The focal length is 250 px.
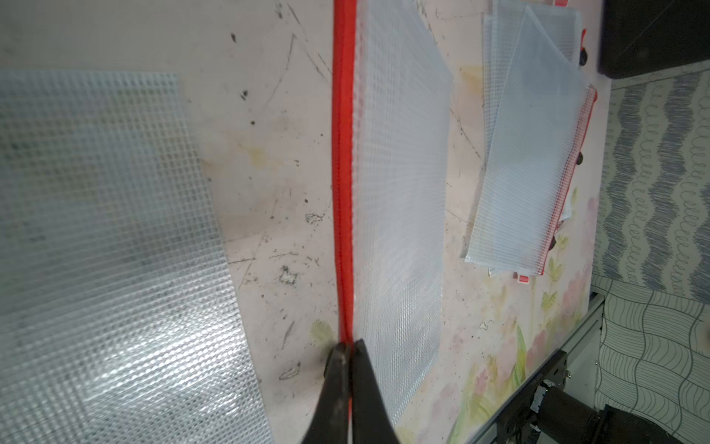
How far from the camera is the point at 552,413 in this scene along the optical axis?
344 millimetres

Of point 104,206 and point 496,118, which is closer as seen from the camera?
point 104,206

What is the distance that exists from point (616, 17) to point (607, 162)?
0.833ft

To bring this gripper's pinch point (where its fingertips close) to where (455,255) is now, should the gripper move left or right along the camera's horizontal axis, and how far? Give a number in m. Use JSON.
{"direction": "right", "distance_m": 0.103}

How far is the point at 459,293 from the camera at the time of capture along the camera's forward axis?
256 mm

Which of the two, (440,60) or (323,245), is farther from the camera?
(440,60)

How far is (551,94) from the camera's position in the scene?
0.303m

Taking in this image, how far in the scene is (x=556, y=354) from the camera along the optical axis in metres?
0.417

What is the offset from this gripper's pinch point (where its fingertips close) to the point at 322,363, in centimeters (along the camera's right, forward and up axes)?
(-2.1, 8.5, -4.9)

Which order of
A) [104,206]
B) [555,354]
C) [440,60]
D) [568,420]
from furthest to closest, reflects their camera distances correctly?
[555,354] → [568,420] → [440,60] → [104,206]

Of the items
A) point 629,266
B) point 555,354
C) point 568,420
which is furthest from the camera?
point 629,266

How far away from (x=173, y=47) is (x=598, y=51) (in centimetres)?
53.8

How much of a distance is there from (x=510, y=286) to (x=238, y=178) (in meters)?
0.330

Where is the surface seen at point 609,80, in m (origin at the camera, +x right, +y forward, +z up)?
(0.425, 0.407, 0.209)

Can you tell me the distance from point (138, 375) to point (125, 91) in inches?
5.03

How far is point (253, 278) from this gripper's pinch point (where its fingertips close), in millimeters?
80

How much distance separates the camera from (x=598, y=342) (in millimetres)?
537

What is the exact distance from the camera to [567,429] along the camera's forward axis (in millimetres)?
329

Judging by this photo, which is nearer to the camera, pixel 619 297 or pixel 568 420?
pixel 568 420

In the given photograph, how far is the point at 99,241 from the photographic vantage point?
11.2cm

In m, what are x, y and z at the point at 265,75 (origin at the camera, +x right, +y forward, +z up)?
(-0.048, 0.138, 0.074)

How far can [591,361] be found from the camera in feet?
1.709

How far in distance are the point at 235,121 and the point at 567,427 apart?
507 mm

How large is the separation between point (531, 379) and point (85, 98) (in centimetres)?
54.7

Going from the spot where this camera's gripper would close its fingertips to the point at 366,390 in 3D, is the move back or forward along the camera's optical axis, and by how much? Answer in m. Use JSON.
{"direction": "back", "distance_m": 0.025}

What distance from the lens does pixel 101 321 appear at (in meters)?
0.115

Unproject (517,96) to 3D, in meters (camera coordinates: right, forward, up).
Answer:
(0.178, 0.265, 0.120)
